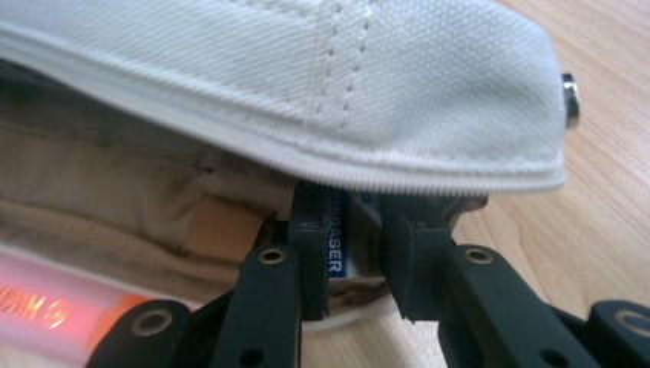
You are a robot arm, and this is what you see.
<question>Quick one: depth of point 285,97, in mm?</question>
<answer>About 64 mm from the camera.</answer>
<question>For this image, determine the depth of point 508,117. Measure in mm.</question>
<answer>It's 62 mm away.</answer>
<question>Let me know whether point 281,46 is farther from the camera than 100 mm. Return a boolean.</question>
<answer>False</answer>
